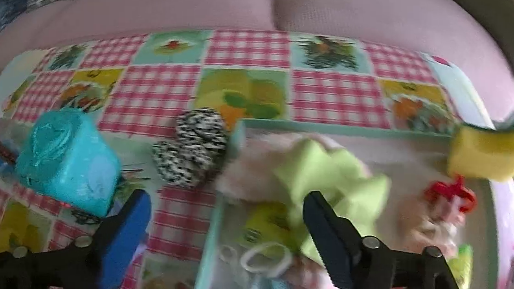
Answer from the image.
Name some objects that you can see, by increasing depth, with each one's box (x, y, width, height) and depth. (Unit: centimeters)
- light green cloth: [274, 138, 117, 127], 15.3 cm
- turquoise plastic container: [15, 109, 106, 108], 16.1 cm
- plush toy: [152, 108, 75, 80], 22.3 cm

